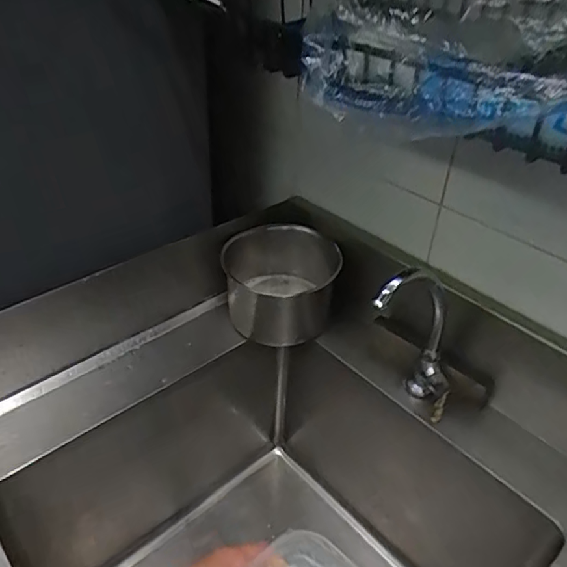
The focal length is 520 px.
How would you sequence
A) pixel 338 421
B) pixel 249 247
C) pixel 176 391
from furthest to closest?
pixel 338 421 → pixel 249 247 → pixel 176 391

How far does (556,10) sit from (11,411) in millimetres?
785

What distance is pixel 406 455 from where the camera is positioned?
2.933ft

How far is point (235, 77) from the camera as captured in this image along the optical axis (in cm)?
78.8

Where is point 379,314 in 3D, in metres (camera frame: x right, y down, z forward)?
(0.155, 0.050, 0.842)

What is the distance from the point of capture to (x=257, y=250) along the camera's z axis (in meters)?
0.92

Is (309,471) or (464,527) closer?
(464,527)

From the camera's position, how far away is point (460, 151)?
2.244 ft

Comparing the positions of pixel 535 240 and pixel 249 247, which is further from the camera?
pixel 249 247

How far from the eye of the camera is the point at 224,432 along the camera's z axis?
99.2cm

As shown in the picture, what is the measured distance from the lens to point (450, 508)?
2.771 feet

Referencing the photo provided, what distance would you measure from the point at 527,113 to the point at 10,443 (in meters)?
0.72

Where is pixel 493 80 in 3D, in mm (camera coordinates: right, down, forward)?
(138, -133, 341)

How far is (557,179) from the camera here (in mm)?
672

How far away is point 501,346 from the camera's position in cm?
76.1

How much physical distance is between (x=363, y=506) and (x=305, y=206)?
58.4 cm

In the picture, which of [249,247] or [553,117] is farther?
[249,247]

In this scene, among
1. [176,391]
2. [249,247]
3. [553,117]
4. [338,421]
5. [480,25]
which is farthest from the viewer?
[338,421]

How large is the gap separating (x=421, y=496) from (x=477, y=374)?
0.27m

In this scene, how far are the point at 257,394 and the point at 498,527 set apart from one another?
443 millimetres

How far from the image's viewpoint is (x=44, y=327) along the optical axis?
2.406ft

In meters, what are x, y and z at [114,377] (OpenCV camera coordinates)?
(-0.255, 0.141, 0.783)

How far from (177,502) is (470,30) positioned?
926mm
